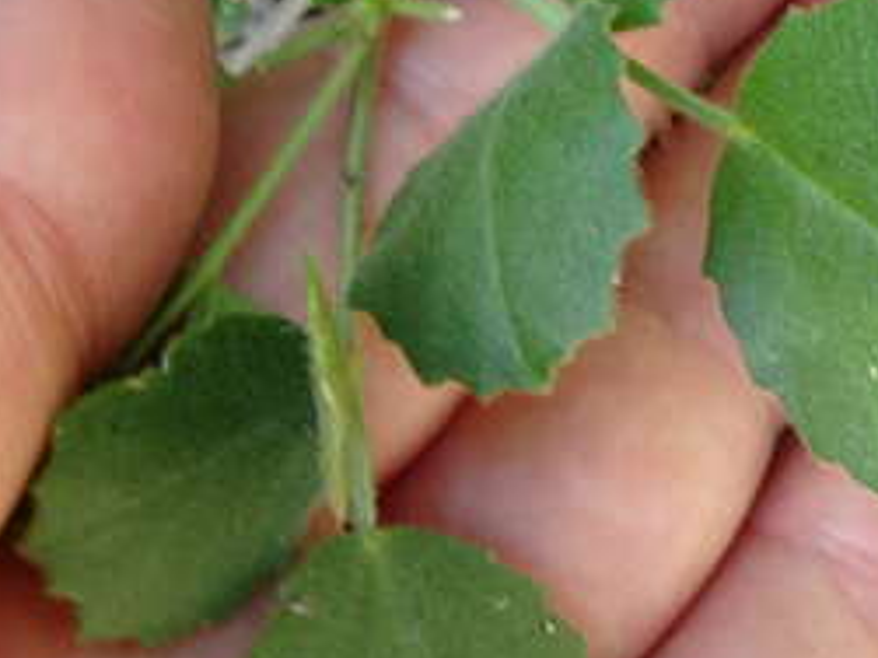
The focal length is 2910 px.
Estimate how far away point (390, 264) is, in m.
0.220
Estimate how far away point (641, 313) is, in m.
0.261
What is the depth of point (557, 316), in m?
0.212
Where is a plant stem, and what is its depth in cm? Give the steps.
Location: (250, 204)
Edges: (134, 365), (365, 43)
Apparent size = sqrt((365 - 134)**2 + (365 - 43)**2) = 396 px
Physical size ~ 3.2 cm
Depth = focal length * physical size / apparent size = 2910 * 3.2 / 396 = 23.5 cm
